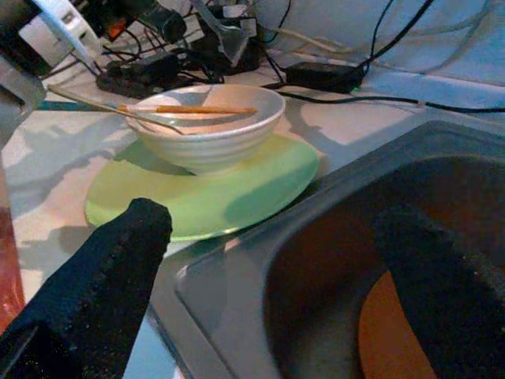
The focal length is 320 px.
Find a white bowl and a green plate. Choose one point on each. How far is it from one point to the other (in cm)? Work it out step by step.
White bowl: at (216, 141), depth: about 27.3 cm
Green plate: at (209, 205), depth: about 28.9 cm
Offset in the image plane: about 5.6 cm
Depth offset = 28.9 - 27.3 = 1.6 cm
Straight-line distance = sqrt(offset in the image plane^2 + depth offset^2) = sqrt(5.6^2 + 1.6^2) = 5.8 cm
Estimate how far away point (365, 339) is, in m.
0.34
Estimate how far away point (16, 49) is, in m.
0.18
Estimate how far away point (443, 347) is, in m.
0.07
